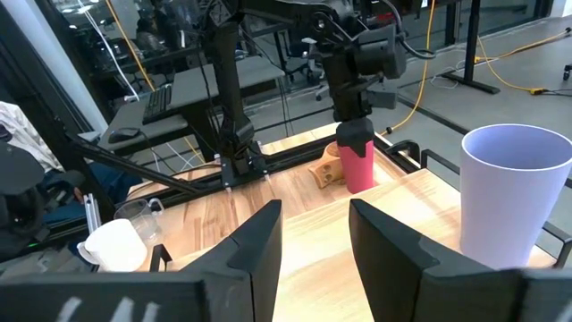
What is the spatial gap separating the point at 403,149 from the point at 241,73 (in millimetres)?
853

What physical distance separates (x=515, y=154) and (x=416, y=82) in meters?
3.561

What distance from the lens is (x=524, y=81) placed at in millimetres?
2855

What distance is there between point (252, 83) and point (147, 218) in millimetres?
679

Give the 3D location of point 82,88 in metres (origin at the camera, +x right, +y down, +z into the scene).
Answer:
(-2.394, -0.823, 3.276)

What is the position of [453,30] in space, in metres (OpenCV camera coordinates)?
(2.115, -1.704, 3.758)

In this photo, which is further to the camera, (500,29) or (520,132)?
(500,29)

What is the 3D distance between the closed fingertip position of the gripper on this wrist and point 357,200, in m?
0.014

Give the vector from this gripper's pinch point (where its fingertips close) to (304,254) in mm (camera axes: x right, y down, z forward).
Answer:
(5, 96, 247)

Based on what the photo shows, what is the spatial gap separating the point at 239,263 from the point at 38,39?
413.7 cm

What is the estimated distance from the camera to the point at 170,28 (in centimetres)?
332.5

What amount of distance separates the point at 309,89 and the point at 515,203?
3.707 metres

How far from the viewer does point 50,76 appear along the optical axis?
311.5cm

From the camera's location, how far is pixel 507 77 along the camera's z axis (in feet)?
9.901

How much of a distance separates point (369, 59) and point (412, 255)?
1.471ft

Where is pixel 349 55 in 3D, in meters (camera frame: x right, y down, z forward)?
(0.094, -0.173, 0.477)

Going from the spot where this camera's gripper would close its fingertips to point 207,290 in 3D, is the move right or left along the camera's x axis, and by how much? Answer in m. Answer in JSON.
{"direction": "left", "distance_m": 0.021}

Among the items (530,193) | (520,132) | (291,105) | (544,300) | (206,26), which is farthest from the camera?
(291,105)

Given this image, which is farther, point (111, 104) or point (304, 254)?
point (111, 104)

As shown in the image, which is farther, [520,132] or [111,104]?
[111,104]

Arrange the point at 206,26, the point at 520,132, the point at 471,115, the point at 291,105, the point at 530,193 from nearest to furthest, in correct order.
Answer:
the point at 530,193
the point at 520,132
the point at 206,26
the point at 471,115
the point at 291,105

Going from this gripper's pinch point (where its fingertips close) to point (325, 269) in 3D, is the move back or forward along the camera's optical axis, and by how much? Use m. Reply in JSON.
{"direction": "forward", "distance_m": 0.221}

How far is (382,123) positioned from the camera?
2.758 m

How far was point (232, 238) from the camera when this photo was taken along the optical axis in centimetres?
7.2

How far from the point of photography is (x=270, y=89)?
118.7 cm

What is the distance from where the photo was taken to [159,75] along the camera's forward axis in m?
3.422

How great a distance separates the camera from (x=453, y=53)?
12.997ft
